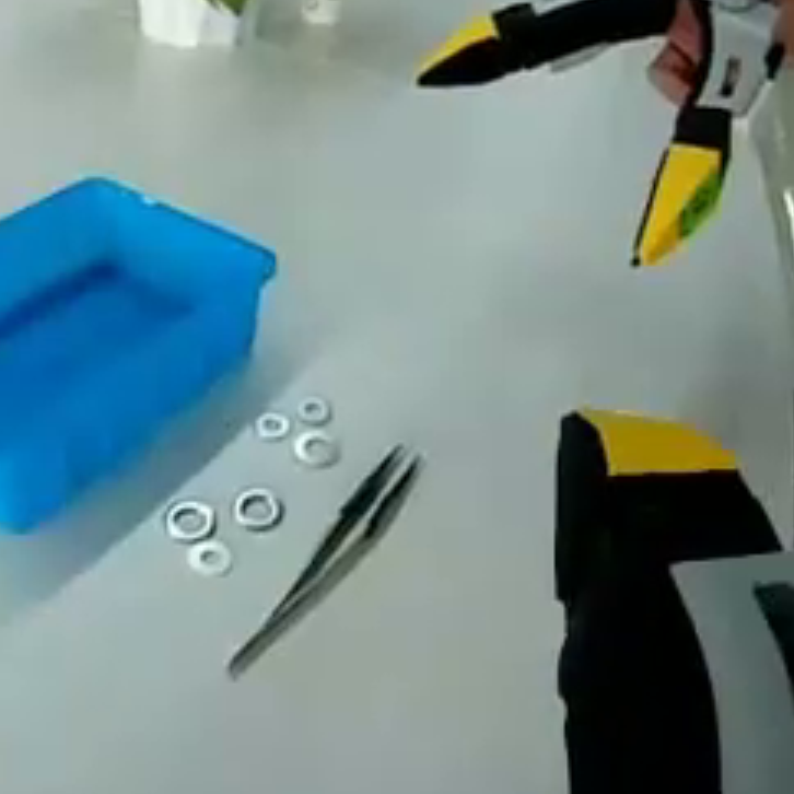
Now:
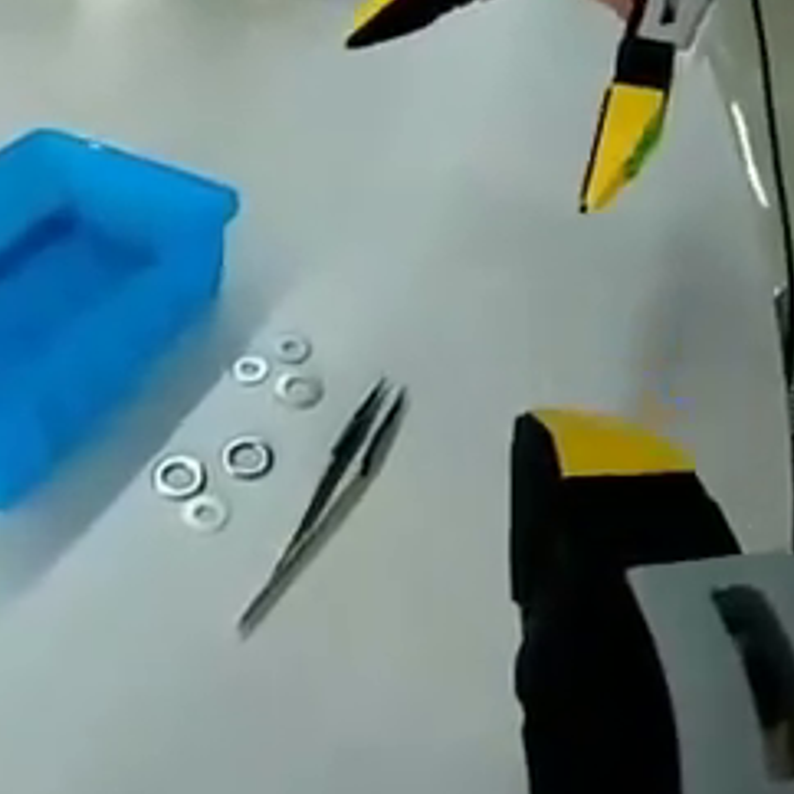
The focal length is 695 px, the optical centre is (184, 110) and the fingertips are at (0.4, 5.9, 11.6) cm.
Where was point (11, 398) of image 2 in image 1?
[41, 429]
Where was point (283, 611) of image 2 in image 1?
[276, 655]
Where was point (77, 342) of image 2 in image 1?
[109, 383]
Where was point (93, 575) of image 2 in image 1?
[101, 605]
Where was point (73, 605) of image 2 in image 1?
[77, 630]
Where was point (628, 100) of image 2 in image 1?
[685, 159]
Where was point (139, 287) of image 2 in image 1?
[175, 336]
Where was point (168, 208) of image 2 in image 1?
[208, 264]
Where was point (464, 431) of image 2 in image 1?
[480, 492]
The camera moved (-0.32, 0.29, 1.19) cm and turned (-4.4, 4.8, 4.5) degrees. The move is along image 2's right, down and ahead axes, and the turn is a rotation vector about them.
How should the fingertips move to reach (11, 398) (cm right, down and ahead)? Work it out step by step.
In image 1: (41, 429)
Lens distortion: too large to triangulate
Depth by eye ≈ 19.8 cm
Right of the camera ≈ -5.4 cm
Down from the camera ≈ 9.0 cm
Offset = (right, down, depth) - fingertips = (-5.4, 9.0, 19.8) - (0.4, 5.9, 11.6) = (-5.8, 3.1, 8.2) cm
Would the fingertips close on that exact spot? no
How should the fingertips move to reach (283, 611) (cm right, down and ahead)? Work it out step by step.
In image 1: (276, 655)
Lens distortion: too large to triangulate
Depth by eye ≈ 17.6 cm
Right of the camera ≈ 3.1 cm
Down from the camera ≈ 15.8 cm
Offset = (right, down, depth) - fingertips = (3.1, 15.8, 17.6) - (0.4, 5.9, 11.6) = (2.7, 9.9, 6.0) cm
Would the fingertips close on that exact spot? no
